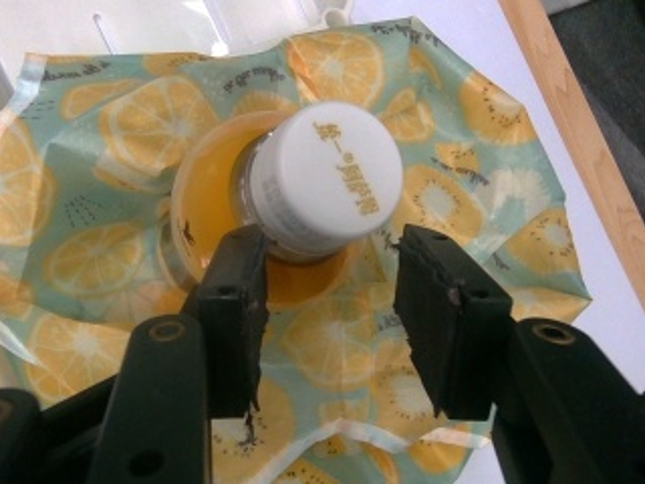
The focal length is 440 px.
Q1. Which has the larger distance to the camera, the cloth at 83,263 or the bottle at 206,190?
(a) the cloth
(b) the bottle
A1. a

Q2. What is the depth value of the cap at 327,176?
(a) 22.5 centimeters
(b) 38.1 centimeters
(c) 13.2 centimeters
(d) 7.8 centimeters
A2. d

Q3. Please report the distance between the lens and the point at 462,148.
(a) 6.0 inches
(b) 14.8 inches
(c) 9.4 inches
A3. c

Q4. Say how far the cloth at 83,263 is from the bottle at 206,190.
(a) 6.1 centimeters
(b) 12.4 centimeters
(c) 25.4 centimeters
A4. b

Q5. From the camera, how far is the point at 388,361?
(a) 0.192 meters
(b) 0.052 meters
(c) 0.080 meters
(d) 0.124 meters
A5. a

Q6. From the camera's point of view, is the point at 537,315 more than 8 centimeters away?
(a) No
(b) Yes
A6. b

